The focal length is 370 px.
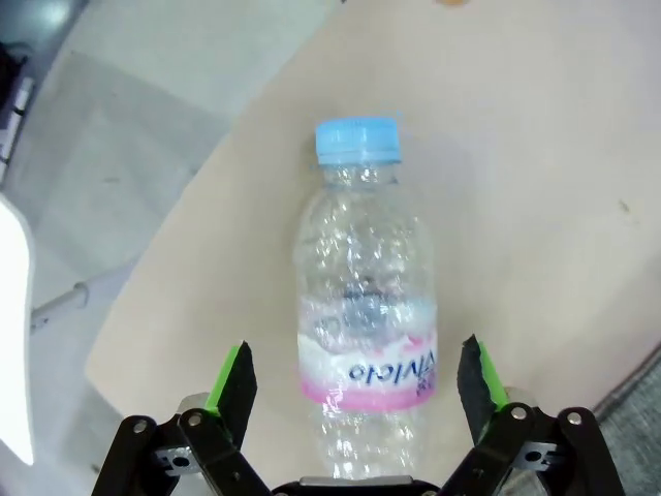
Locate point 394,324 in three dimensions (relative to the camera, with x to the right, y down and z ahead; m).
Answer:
(0.020, 0.025, 0.129)

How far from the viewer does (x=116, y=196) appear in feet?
3.597

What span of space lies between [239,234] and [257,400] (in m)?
0.098

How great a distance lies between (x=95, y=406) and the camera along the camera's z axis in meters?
1.366

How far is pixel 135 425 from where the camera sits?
0.089 metres

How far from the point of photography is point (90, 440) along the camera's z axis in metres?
1.454

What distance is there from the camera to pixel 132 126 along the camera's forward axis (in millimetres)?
1032

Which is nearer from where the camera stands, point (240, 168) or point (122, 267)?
point (240, 168)

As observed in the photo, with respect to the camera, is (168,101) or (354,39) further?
(168,101)

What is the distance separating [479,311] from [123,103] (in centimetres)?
124.4

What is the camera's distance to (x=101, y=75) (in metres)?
0.992

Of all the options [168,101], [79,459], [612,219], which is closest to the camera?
[612,219]

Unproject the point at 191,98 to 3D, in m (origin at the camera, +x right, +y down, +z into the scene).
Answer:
(-0.430, -0.463, 0.993)

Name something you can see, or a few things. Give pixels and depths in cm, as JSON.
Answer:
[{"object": "bottle", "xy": [365, 300], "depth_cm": 12.7}]

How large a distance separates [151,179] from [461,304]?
1.135 m

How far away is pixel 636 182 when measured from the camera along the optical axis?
0.490ft

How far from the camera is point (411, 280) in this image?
13.2cm

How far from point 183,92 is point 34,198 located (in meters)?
0.799
